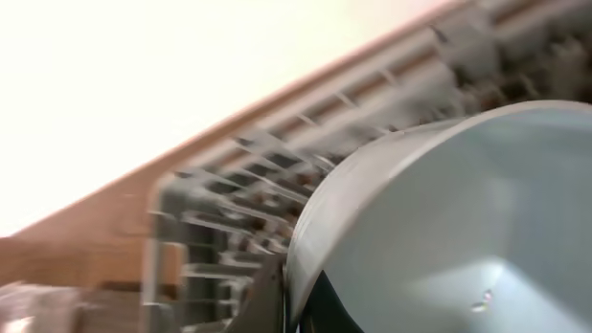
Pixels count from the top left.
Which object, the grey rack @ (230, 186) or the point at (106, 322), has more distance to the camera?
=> the point at (106, 322)
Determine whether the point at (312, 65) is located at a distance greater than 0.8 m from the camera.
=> no
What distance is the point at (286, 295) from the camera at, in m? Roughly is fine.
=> 0.07 m
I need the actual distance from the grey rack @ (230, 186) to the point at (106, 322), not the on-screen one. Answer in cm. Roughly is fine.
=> 35 cm
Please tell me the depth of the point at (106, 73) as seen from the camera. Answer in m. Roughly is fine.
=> 0.37 m
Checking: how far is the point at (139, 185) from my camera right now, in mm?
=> 582 mm
